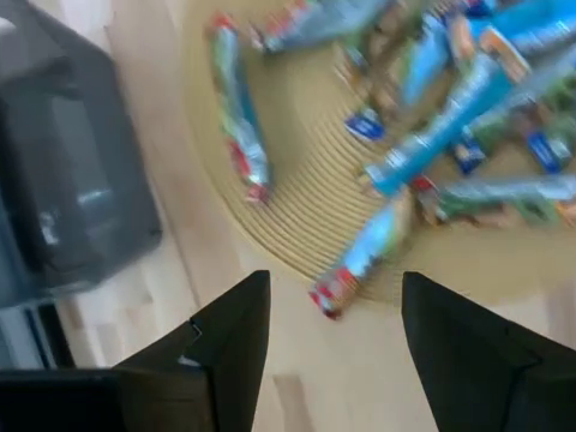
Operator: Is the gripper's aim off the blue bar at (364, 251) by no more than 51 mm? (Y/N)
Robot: N.
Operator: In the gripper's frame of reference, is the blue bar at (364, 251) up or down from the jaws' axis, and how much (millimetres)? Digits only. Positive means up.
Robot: -59
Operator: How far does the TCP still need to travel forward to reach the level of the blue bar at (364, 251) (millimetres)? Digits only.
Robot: 154
